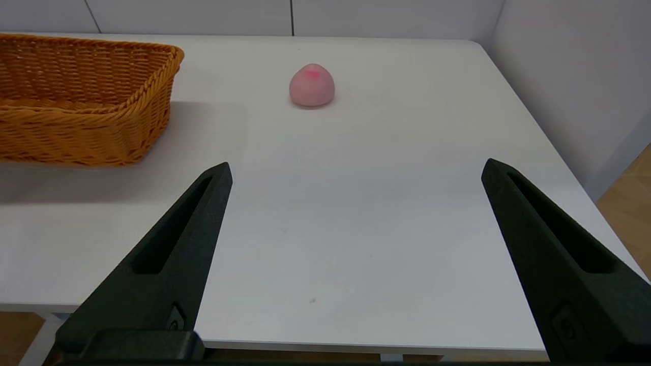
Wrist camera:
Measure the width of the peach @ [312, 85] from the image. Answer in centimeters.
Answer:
Approximately 6.3 cm.
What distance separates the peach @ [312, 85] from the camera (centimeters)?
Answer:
It's 45.2 cm away.
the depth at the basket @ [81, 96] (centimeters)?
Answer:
I'd say 46.9 cm.
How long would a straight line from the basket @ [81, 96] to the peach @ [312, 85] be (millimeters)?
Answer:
About 335 mm.
